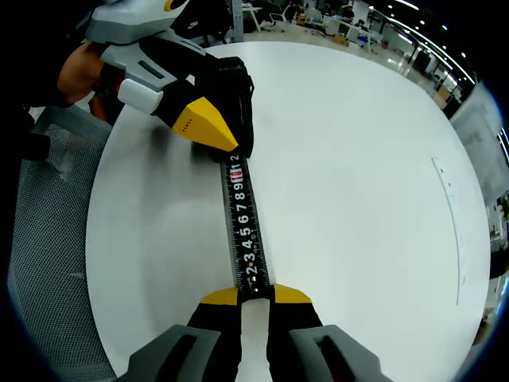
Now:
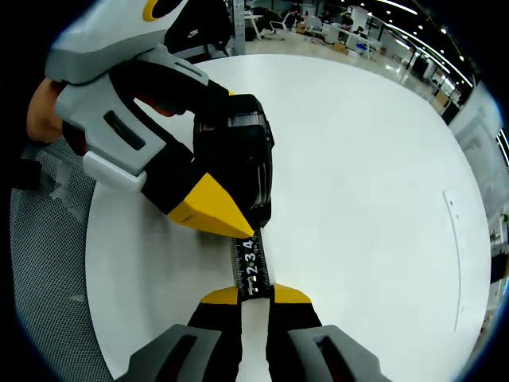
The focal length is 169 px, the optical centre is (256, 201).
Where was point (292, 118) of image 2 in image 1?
[280, 85]
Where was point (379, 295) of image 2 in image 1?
[372, 236]
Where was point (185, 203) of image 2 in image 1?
[187, 108]
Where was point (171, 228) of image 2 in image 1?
[171, 165]
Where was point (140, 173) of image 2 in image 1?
[159, 90]
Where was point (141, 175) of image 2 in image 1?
[160, 92]
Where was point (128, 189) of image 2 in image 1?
[151, 99]
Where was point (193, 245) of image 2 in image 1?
[190, 177]
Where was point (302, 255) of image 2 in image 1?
[288, 183]
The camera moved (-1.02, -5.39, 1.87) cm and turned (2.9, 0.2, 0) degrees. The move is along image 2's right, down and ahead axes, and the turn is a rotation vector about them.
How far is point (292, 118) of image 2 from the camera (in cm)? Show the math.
Match in image 1: (280, 85)
Lens distortion: too large to triangulate
Depth ≈ 19.1 cm
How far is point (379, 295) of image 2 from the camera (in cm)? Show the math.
Match in image 1: (372, 236)
Lens distortion: too large to triangulate
Depth ≈ 11.6 cm
